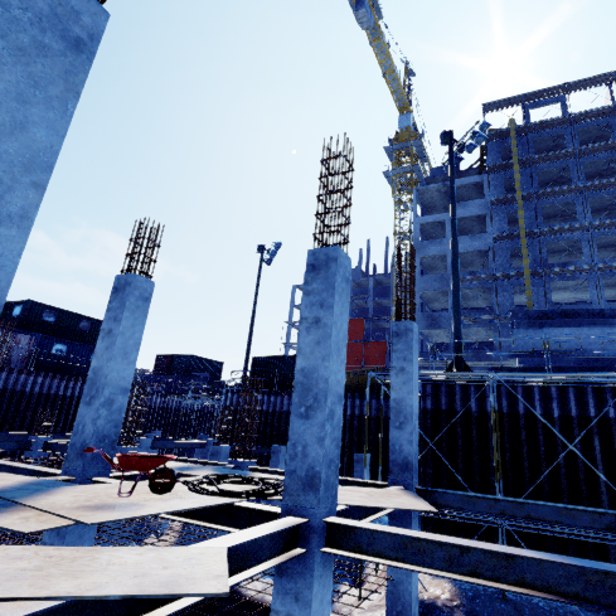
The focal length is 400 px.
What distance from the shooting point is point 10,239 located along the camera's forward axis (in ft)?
8.42

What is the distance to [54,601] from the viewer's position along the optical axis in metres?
2.92

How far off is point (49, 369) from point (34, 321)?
13.8 feet

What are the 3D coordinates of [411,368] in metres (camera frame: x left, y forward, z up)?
(-2.80, 10.65, -1.59)

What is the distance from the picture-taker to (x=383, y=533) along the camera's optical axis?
5499 mm

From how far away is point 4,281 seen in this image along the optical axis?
8.31 feet

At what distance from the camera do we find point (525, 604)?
10.5 meters

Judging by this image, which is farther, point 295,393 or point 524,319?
point 524,319

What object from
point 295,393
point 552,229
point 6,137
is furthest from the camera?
point 552,229

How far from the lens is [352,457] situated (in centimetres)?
2352

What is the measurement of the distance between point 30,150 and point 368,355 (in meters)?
64.0

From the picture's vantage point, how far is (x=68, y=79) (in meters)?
2.89

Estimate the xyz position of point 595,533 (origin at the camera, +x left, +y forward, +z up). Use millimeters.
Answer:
(-7361, 10108, -5720)

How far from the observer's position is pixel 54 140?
280cm

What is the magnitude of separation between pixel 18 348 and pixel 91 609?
30.0 metres

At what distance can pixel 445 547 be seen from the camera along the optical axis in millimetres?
5101

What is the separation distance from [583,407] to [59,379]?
2911 centimetres

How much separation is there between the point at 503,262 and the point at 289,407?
994 inches

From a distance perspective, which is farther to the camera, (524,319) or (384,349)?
(384,349)

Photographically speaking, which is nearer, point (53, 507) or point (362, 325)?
point (53, 507)

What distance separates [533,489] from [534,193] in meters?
32.4

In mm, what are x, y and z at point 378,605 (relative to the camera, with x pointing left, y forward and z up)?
(-2027, 11558, -8160)

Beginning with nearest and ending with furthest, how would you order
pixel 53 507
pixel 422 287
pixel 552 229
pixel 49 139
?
1. pixel 49 139
2. pixel 53 507
3. pixel 552 229
4. pixel 422 287
